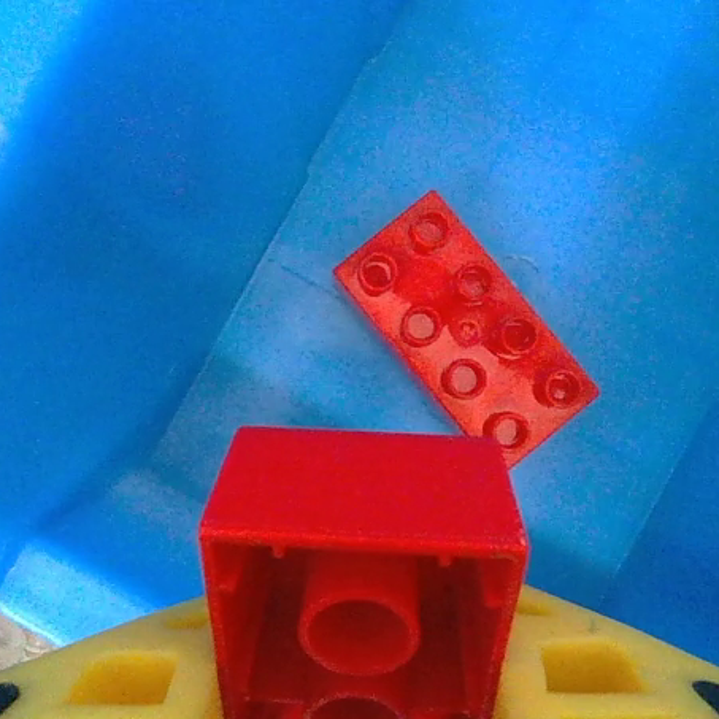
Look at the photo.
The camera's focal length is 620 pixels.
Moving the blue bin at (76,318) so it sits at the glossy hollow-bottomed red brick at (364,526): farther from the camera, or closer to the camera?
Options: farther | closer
closer
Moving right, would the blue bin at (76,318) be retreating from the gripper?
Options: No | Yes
No
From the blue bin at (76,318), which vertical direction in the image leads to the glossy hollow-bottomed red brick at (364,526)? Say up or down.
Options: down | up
down
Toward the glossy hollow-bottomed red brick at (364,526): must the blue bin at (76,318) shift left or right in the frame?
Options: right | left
right
